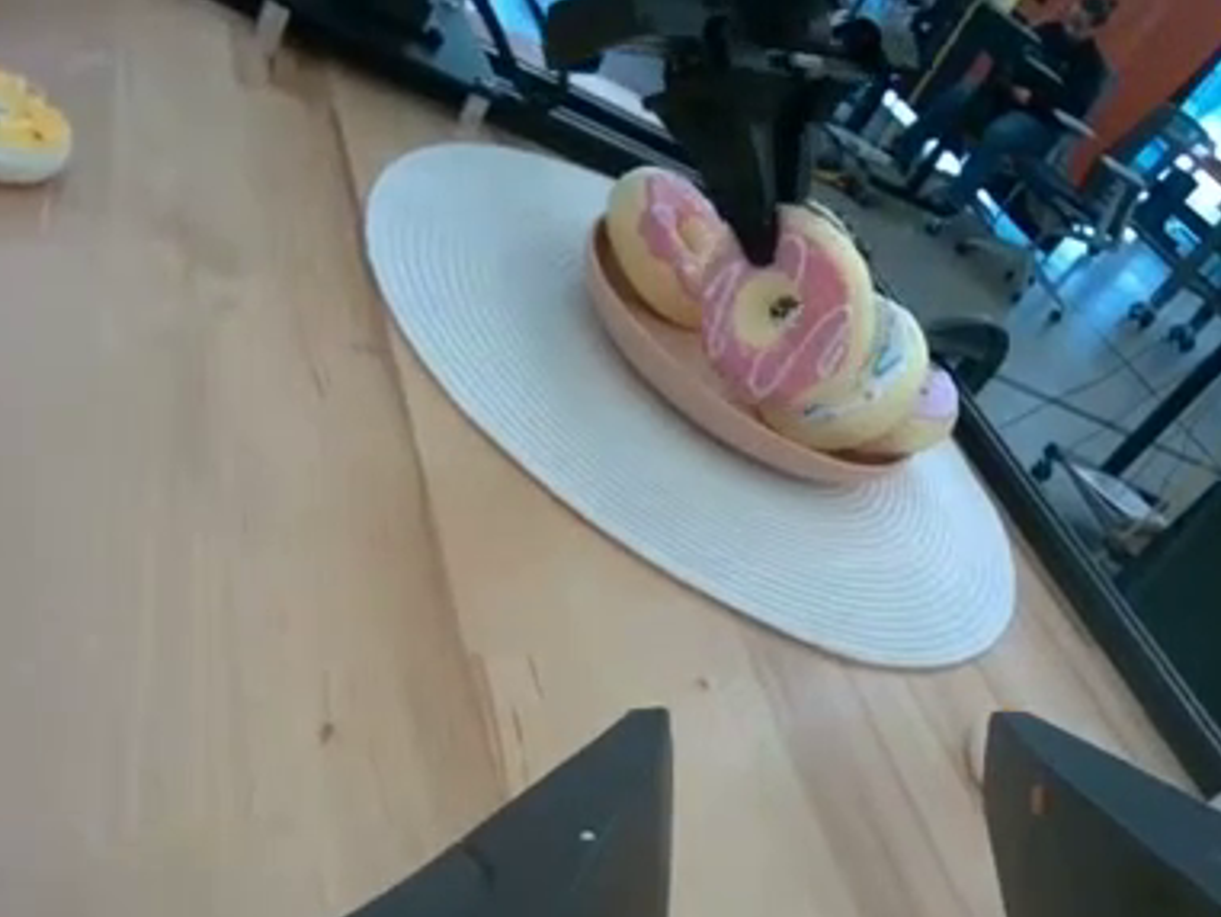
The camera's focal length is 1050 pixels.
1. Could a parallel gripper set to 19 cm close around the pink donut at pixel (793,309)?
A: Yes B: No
A
